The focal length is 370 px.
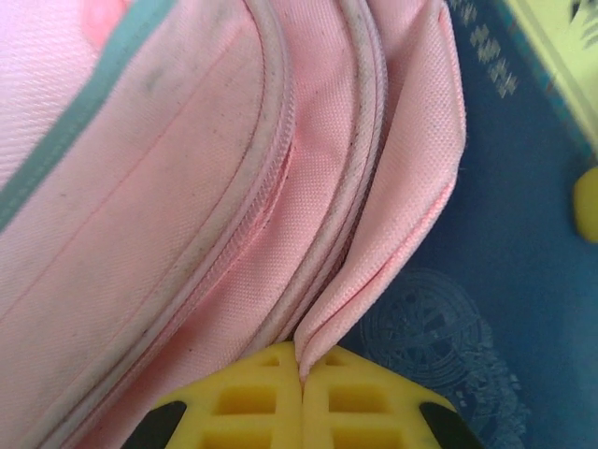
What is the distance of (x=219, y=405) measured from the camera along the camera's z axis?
6.6cm

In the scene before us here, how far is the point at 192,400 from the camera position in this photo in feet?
0.213

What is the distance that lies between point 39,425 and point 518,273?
0.134 metres

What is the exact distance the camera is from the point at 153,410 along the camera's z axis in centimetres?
6.2

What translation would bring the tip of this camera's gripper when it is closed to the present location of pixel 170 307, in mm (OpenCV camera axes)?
(-36, -12, 8)

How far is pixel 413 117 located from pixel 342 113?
19mm

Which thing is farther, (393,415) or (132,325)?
(132,325)

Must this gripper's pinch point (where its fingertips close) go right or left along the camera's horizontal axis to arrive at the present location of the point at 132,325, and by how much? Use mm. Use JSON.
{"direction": "left", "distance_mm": 46}

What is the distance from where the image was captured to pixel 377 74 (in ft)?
0.309

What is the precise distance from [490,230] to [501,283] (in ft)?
0.047

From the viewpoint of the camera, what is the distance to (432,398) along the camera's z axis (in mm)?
65

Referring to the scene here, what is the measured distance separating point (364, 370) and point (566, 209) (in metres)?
0.066

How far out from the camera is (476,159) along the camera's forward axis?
103mm

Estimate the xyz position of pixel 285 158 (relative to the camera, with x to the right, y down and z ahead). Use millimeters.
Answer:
(-3, -19, 101)

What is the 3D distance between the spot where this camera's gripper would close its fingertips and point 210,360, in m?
0.024

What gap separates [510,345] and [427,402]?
44 millimetres

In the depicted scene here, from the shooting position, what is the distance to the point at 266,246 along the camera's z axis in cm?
9.7

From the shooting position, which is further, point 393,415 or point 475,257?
point 475,257

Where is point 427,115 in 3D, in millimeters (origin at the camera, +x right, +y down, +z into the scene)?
(29, -25, 82)

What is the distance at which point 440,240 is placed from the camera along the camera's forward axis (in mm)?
104

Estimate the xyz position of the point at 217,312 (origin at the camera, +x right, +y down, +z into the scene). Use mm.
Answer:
(-21, 23, 98)

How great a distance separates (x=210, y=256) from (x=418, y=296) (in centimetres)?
5.8

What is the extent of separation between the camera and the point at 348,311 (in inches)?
3.13

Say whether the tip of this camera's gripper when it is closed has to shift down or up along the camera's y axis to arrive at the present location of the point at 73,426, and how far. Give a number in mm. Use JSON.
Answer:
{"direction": "down", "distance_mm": 21}

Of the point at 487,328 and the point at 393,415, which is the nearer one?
the point at 393,415
